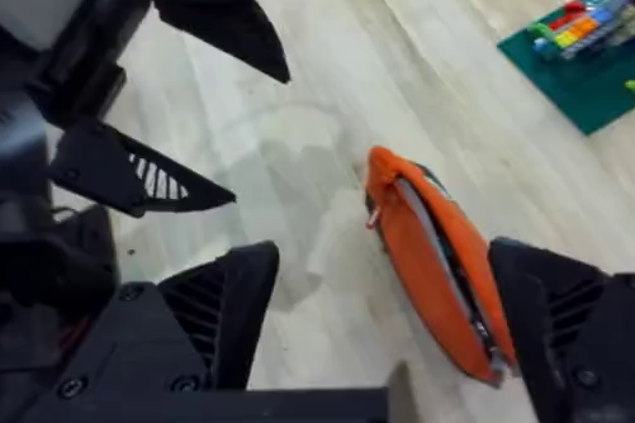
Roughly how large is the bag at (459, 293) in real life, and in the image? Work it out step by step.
True size ≈ 22.0 cm
Endpoints: (379, 147), (503, 373)
Apparent size = √((503 − 379)² + (373 − 147)²) = 258 px
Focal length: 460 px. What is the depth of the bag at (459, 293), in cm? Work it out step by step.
Depth = focal length × true size / apparent size = 460 × 22.0 / 258 = 39.2 cm
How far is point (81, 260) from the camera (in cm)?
47.2
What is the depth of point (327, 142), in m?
0.543
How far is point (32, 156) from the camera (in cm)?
60.7
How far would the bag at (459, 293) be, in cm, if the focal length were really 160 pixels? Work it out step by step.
Depth = focal length × true size / apparent size = 160 × 22.0 / 258 = 13.6 cm
